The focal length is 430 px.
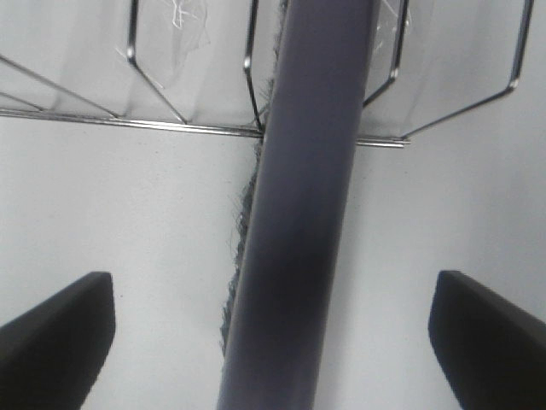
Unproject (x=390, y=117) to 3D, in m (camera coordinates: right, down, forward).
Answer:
(0.062, -0.038, 0.226)

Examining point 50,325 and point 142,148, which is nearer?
point 50,325

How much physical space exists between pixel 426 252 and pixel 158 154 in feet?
0.505

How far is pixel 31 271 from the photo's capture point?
0.233 metres

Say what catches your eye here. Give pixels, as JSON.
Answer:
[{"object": "brush handle", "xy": [298, 213]}]

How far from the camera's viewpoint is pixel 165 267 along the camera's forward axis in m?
0.234

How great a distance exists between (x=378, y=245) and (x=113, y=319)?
0.497 feet

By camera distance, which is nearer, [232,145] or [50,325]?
[50,325]

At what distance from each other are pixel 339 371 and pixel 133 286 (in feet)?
0.402

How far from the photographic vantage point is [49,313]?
0.300 ft

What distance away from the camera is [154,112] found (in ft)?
0.746

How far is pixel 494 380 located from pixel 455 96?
168 mm

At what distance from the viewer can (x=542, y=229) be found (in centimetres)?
23.0

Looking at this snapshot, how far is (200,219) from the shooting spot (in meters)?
0.233

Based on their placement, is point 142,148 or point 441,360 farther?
point 142,148

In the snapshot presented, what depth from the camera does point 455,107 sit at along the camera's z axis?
226 millimetres

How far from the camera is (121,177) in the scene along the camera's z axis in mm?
230

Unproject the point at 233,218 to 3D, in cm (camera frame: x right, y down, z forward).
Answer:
(-2.2, 1.5, 23.3)
